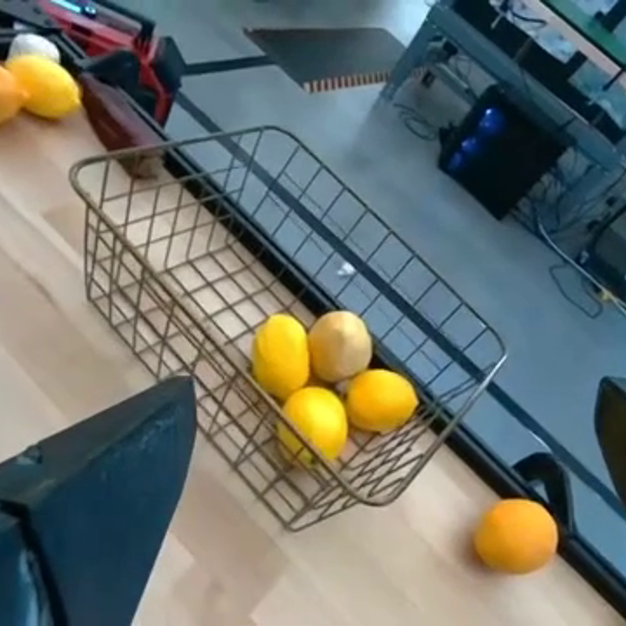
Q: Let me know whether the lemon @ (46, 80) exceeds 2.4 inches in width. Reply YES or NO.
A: NO.
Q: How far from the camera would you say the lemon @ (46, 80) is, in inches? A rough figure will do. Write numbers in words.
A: Twenty inches.
